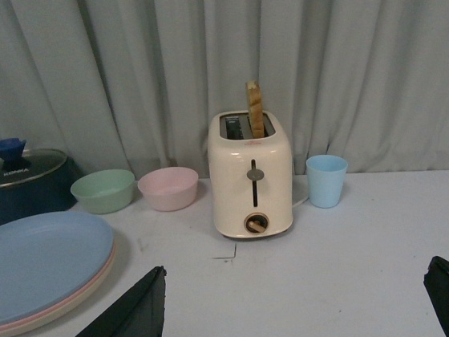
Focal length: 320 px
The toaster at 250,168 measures 5 in across.
